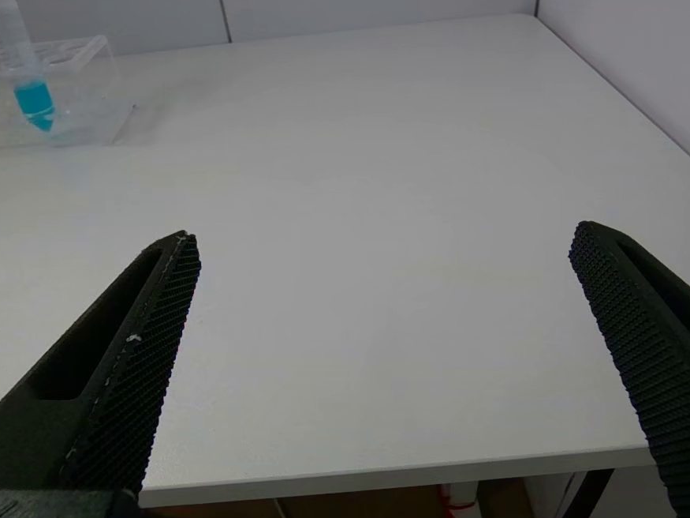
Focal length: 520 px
### For this image, determine the depth of the spot at (538, 10). Give it in m.
0.719 metres

### How far off is the spot at (130, 180) from whoever took this picture? Give it in m.
0.462 metres

### Can you estimate how far the spot at (196, 40) is from the spot at (149, 338)? Give it in m.
0.751 metres

